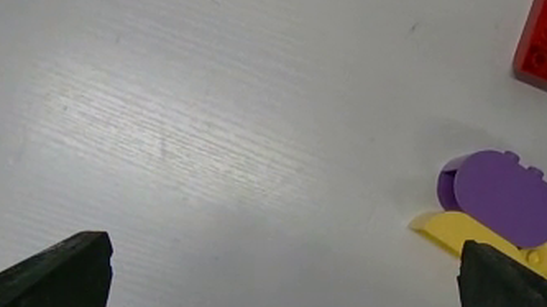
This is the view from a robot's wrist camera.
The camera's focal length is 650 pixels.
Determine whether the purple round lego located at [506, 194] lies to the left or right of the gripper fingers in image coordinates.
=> right
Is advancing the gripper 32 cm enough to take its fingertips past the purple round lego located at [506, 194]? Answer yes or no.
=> yes
